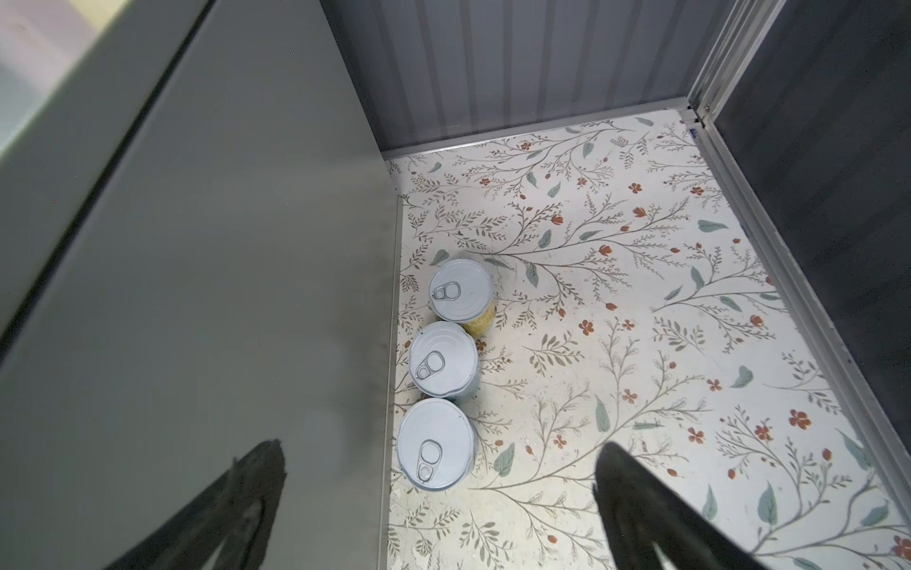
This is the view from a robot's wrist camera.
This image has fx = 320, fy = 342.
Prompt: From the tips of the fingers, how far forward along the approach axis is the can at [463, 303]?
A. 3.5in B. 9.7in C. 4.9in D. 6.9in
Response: B

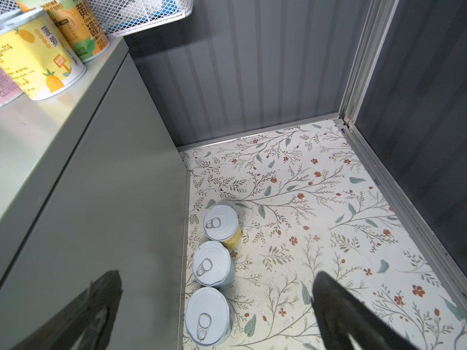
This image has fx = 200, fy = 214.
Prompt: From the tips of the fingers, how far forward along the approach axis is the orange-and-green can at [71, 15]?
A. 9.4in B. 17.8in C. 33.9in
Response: A

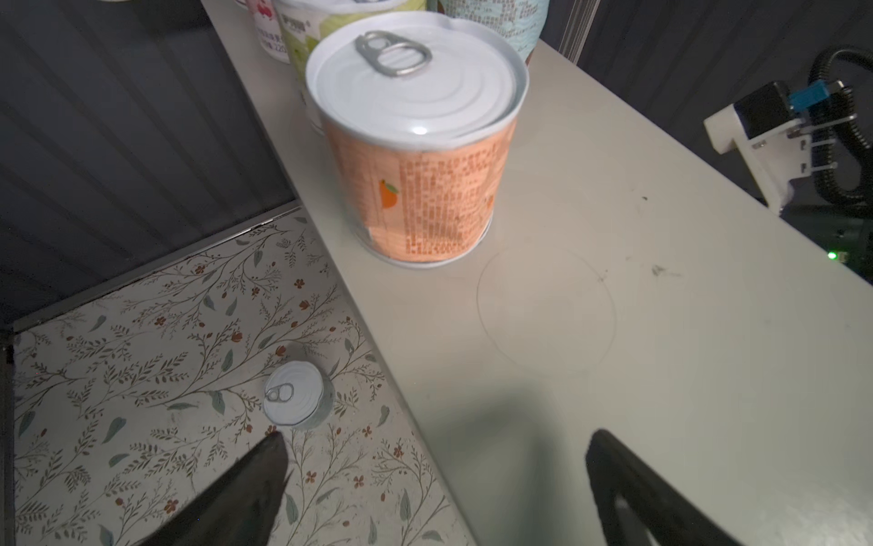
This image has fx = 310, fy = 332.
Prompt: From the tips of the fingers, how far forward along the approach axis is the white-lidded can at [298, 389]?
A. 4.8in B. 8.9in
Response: B

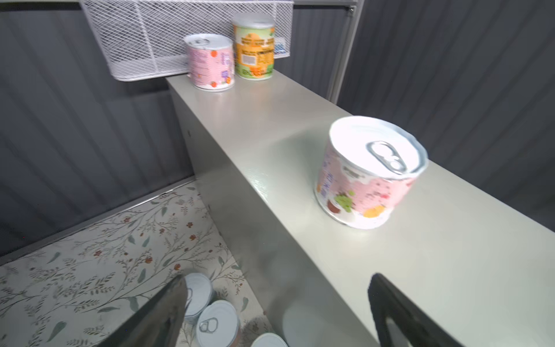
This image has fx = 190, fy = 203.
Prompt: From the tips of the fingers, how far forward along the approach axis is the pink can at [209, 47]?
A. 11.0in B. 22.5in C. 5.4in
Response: A

